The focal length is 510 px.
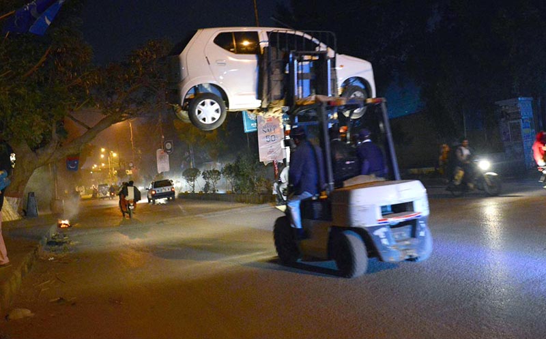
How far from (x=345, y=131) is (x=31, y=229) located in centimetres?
1340

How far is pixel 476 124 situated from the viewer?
29516mm

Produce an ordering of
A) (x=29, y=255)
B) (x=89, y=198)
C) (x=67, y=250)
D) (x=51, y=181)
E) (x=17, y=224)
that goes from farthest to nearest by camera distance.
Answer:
(x=89, y=198)
(x=51, y=181)
(x=17, y=224)
(x=67, y=250)
(x=29, y=255)

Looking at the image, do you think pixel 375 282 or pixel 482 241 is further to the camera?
pixel 482 241

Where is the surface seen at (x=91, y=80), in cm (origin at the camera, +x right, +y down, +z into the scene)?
(-781, -384, 2194)

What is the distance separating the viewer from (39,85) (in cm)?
2150

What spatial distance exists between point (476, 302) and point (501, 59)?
22.1 meters

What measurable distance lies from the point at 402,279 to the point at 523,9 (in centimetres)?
2088

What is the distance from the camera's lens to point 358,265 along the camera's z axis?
6.96m

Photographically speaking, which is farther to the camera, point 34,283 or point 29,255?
point 29,255

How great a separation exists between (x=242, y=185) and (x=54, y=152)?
9289 mm

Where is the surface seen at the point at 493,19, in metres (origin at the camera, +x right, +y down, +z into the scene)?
(10.47, -7.12, 24.22)

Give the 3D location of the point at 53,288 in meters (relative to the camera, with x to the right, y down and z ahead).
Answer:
(-3.74, 2.03, 8.72)

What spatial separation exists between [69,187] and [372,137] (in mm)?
51310

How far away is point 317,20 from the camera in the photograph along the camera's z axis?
29.4 meters

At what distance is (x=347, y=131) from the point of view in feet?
29.3

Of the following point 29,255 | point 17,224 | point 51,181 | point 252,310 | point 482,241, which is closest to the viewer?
point 252,310

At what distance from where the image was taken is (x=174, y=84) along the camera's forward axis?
11453 millimetres

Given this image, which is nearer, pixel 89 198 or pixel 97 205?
pixel 97 205

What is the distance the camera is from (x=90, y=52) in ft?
70.7

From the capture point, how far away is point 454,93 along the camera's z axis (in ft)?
89.5

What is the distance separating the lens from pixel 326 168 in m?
7.55

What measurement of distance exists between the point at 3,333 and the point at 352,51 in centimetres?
2959
